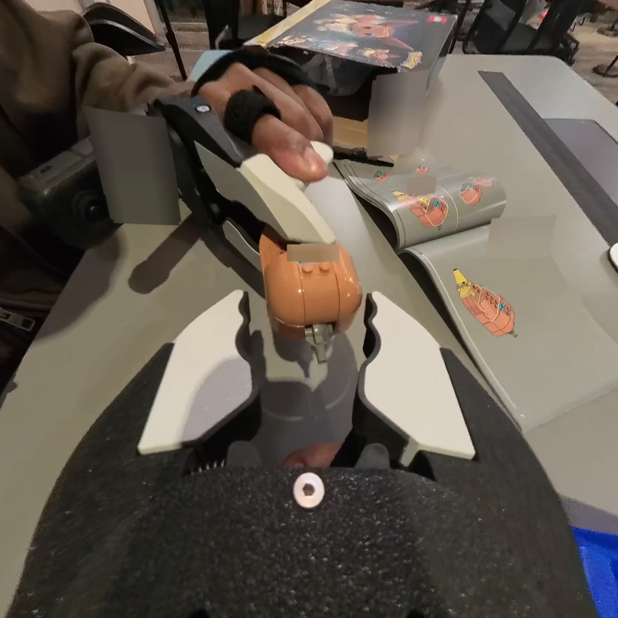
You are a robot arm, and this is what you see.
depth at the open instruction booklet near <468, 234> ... 26.2 cm
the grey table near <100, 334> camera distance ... 22.6 cm
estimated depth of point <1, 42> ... 22.7 cm
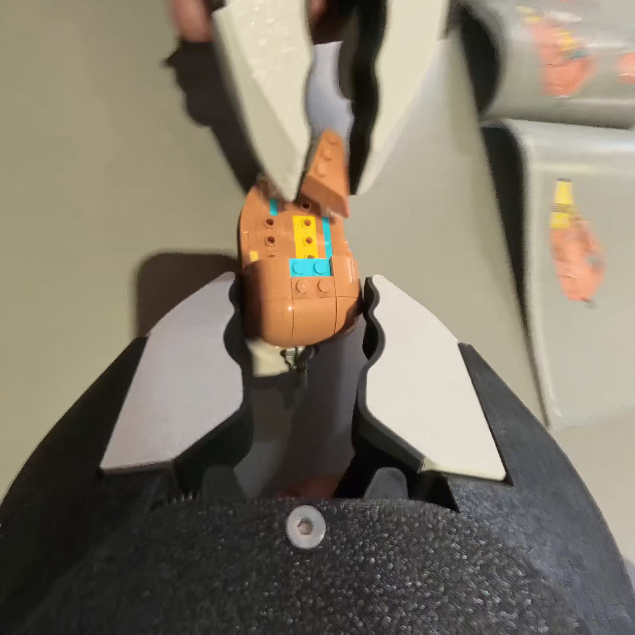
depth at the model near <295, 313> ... 11.6 cm
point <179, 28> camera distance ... 9.5 cm
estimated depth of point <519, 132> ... 17.8 cm
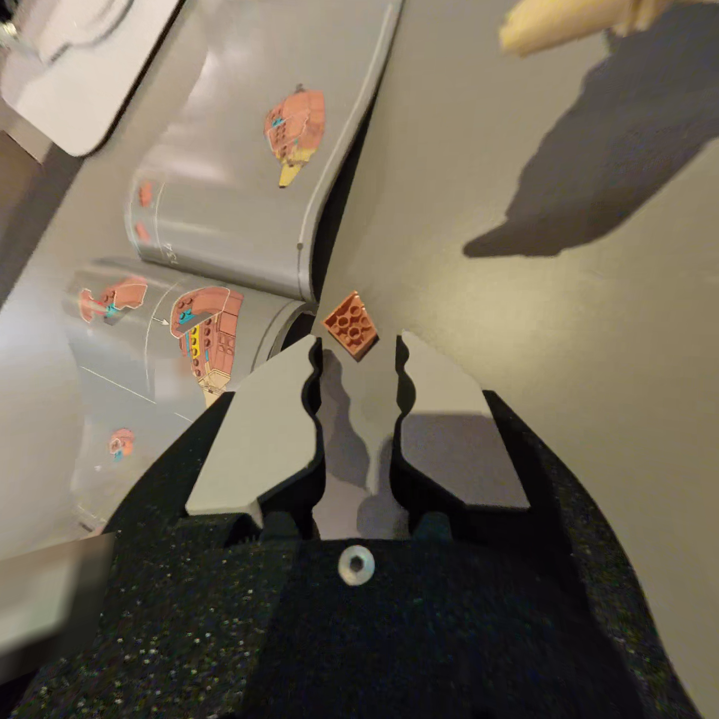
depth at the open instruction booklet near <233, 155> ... 16.6 cm
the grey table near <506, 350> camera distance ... 13.4 cm
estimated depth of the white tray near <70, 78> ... 24.0 cm
